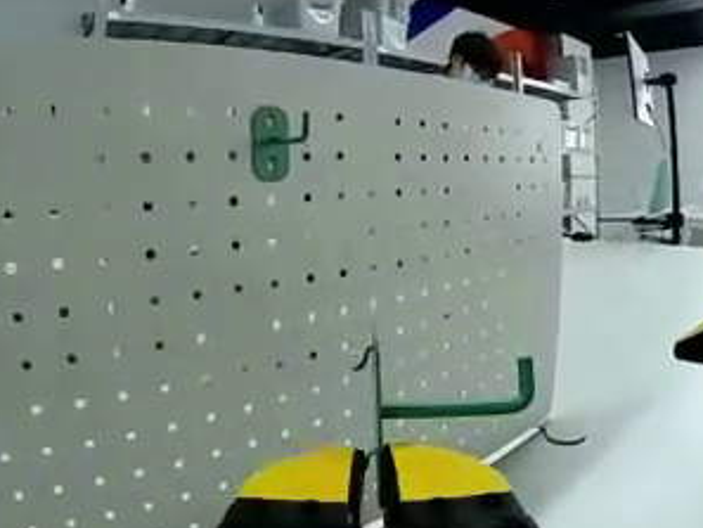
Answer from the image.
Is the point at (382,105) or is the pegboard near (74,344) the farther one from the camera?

point at (382,105)

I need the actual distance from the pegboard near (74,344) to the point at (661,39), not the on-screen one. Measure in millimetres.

6017

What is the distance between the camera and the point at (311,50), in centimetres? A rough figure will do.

265

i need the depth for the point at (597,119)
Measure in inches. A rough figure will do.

191

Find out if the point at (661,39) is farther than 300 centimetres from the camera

yes

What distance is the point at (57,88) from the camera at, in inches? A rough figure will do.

8

